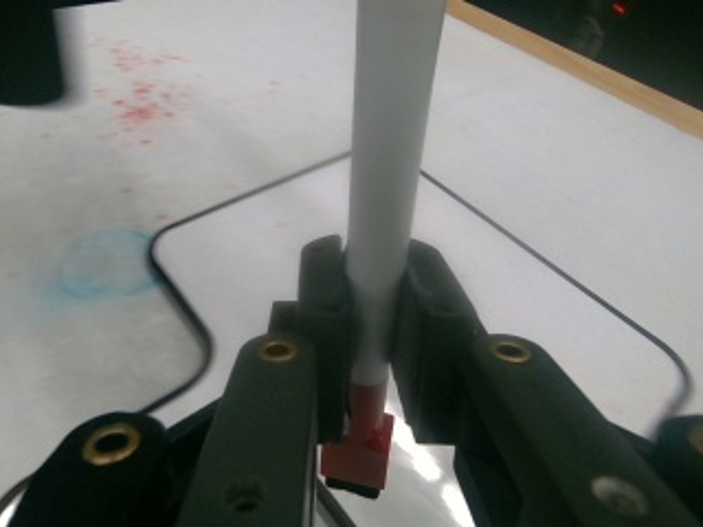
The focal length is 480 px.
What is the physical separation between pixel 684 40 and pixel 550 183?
158.6 cm

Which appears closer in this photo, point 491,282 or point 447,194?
point 491,282

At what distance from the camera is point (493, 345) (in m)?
0.074

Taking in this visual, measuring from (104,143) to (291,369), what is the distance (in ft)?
0.852

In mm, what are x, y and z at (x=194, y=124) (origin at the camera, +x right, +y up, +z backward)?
(-99, 88, -295)

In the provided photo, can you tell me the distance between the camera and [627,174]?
316mm

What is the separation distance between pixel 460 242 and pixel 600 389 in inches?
3.61

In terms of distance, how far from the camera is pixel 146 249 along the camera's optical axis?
0.221 metres

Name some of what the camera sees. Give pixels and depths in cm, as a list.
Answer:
- marker [392,141]: 7.4 cm

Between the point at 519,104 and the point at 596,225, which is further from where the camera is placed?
the point at 519,104

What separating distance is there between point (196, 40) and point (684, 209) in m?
0.363

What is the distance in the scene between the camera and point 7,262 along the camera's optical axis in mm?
206

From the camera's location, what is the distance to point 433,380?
78mm

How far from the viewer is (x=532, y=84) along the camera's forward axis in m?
0.390

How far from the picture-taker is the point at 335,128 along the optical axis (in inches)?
12.24

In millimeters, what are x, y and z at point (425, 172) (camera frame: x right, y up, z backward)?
(44, 55, -290)

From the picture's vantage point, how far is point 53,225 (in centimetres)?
22.4

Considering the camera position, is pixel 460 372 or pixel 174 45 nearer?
pixel 460 372
